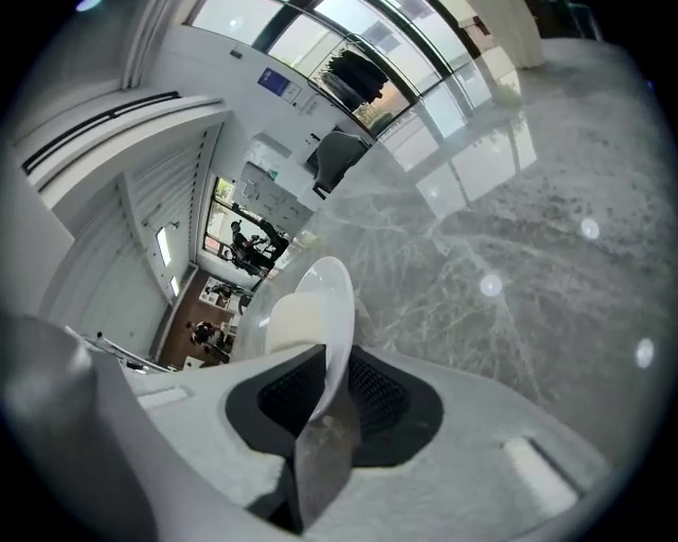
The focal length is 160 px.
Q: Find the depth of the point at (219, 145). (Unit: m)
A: Estimated at 2.144 m.
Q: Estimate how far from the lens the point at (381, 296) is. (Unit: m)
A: That's 0.119 m.
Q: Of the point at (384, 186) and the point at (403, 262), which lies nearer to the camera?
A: The point at (403, 262) is in front.
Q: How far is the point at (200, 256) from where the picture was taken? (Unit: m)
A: Close to 4.657 m.
